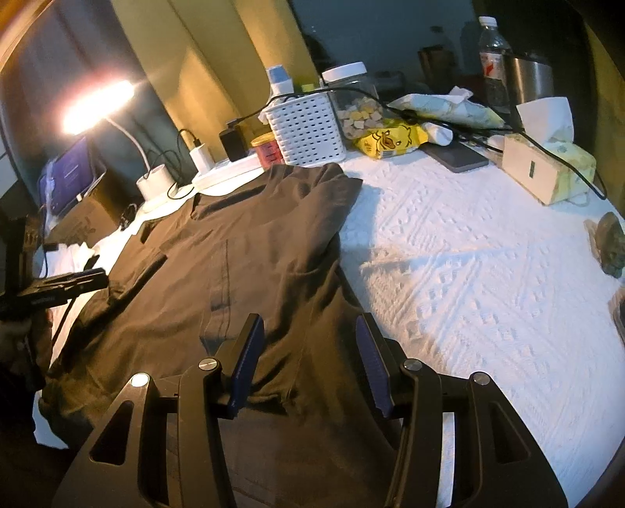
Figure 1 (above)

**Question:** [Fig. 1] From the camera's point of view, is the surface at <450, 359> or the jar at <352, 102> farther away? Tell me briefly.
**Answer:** The jar at <352, 102> is more distant.

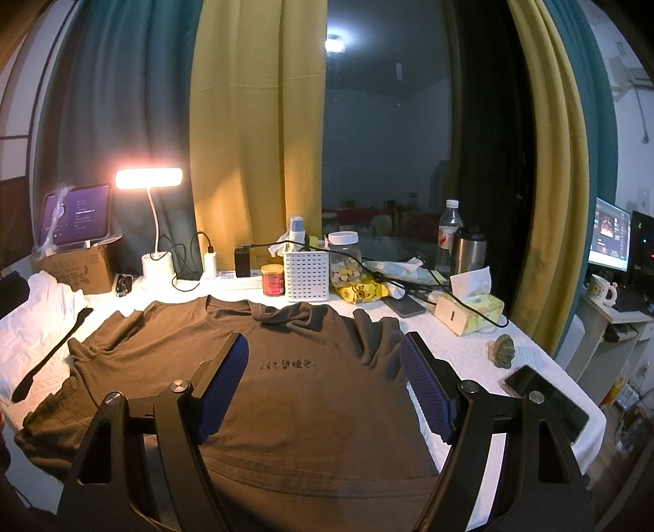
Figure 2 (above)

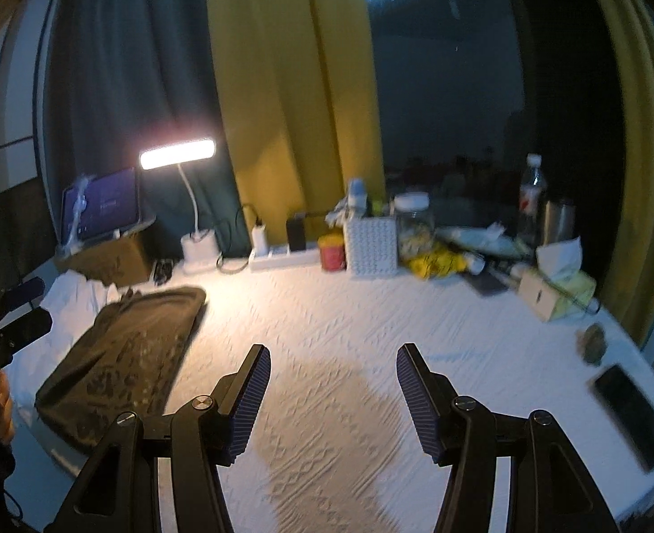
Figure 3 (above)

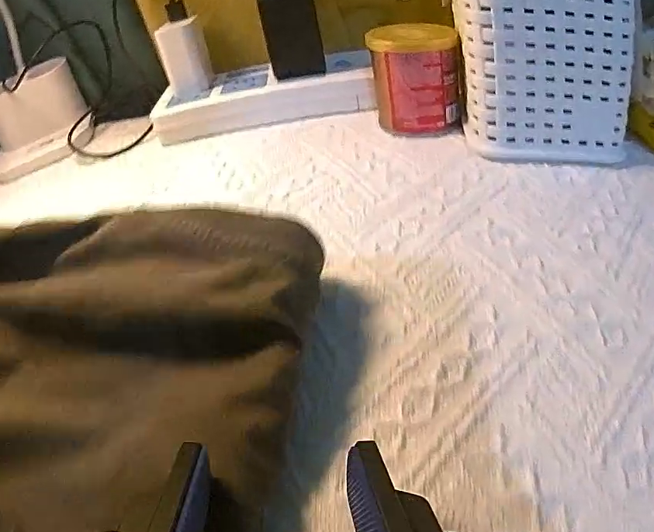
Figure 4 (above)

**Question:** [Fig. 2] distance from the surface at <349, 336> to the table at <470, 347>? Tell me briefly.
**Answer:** Just about 8.5 in.

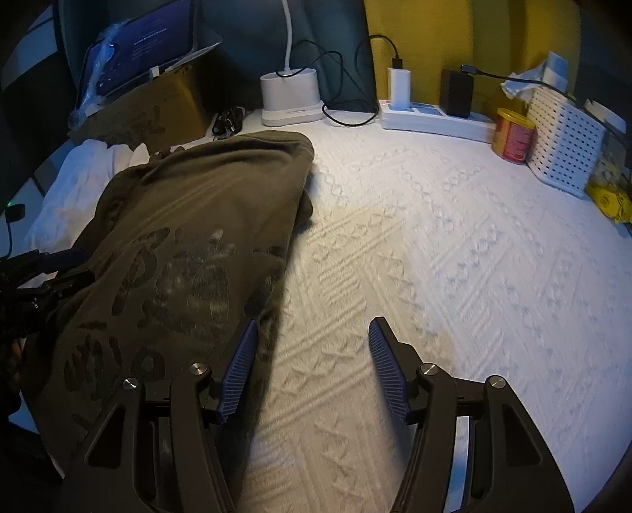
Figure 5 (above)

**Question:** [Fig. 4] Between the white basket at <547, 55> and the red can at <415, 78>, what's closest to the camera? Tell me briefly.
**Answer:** The closer one is the white basket.

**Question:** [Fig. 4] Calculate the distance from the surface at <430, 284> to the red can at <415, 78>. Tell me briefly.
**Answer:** Approximately 5.5 in.

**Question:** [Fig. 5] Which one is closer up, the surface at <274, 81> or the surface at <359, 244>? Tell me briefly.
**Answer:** Pretty sure it's the surface at <359, 244>.

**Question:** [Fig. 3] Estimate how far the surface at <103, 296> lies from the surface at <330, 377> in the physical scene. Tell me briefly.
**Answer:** Somewhere around 20.8 in.

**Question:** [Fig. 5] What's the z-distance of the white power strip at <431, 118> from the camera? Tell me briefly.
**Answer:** The depth is 10.2 in.

